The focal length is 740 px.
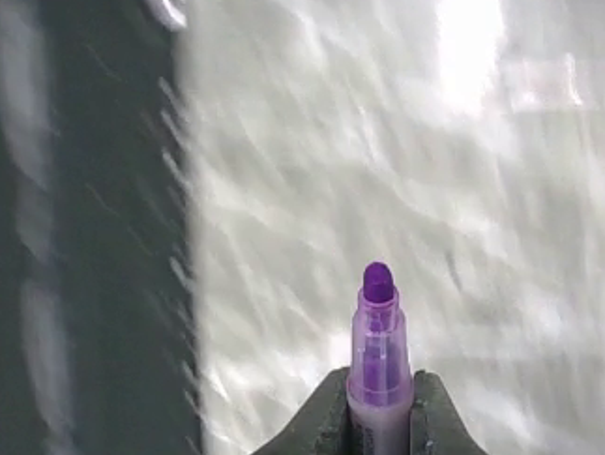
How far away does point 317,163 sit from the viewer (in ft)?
0.830

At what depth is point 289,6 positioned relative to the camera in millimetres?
253

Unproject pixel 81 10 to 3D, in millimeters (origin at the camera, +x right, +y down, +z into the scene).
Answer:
(-78, -78, 288)

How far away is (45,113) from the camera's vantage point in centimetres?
29.8

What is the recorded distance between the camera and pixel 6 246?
1.027 feet

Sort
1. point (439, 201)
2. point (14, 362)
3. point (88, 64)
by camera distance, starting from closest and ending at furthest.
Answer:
point (439, 201) → point (88, 64) → point (14, 362)

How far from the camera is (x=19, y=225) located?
12.17 inches

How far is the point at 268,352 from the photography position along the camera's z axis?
0.268 m

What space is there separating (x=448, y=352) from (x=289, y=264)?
6.4 cm

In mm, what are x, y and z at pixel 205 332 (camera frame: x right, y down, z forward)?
(-36, 39, 279)

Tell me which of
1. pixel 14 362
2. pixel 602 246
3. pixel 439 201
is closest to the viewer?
pixel 602 246

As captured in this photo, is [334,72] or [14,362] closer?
[334,72]

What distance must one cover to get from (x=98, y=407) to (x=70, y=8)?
151 mm

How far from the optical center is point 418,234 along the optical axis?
0.783 feet

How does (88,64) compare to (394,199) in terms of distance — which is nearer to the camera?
(394,199)

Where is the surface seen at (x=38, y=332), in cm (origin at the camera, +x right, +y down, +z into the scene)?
(-10.5, 4.3, 31.0)

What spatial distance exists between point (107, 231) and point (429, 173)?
12.8 cm

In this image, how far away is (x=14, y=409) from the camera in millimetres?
320

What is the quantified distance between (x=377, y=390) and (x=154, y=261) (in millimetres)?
184

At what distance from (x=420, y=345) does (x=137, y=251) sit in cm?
11.4

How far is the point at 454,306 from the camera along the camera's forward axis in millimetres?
235

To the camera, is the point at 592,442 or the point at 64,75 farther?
the point at 64,75

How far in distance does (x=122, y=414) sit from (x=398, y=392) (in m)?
0.208
